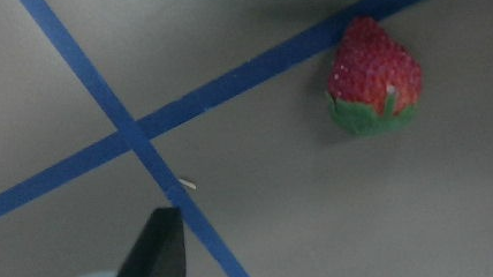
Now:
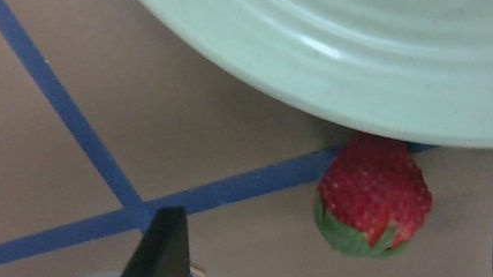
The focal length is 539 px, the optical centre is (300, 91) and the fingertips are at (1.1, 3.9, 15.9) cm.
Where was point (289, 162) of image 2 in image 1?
[280, 46]
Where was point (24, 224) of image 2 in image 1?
[26, 167]
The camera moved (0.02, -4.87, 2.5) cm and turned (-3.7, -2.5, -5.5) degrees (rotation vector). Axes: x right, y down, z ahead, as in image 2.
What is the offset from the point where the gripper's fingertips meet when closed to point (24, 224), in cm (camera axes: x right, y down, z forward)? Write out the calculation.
In image 1: (26, 167)
Lens distortion: small
Corrected for the turn = (26, 167) rotated by (3.7, 2.5, 5.5) degrees = (52, 106)
Disparity in y = 106 - 224 = -118 px
Pixels from centre = 106 - 91 = 15 px
Depth = (focal length * move down - pixels from centre * move ahead) / disparity = (539 * (-4.87) - 15 * 2.5) / (-118) = (-2624.93 - 37.5) / (-118) = -2662.43 / (-118) = 22.6 cm
Right of the camera = (x - centre x) * depth / focal length = (24 - 300) * 22.6 / 539 = -11.6 cm
Down from the camera = (y - centre y) * depth / focal length = (224 - 91) * 22.6 / 539 = 5.6 cm
From the fingertips = (right, down, depth) - fingertips = (-11.6, 5.6, 22.6) - (1.1, 3.9, 15.9) = (-12.7, 1.7, 6.7) cm
Between the fingers? no
